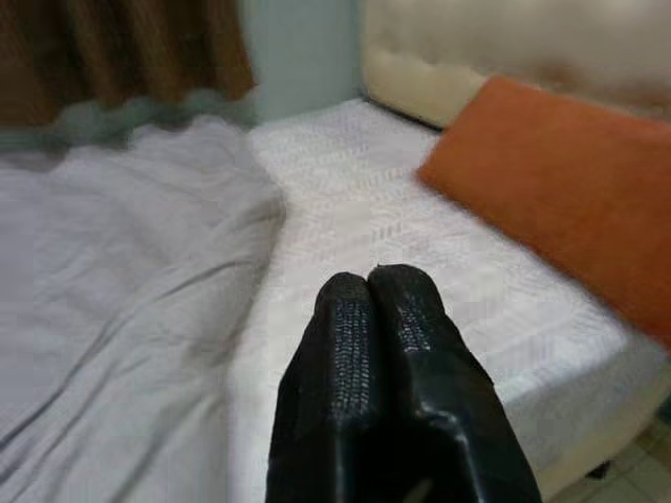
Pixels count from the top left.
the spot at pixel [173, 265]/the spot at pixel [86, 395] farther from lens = The spot at pixel [173, 265]
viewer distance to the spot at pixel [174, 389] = 382 mm
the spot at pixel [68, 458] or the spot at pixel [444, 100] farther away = The spot at pixel [444, 100]
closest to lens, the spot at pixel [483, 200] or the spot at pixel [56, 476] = The spot at pixel [56, 476]
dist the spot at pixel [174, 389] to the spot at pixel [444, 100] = 802 mm
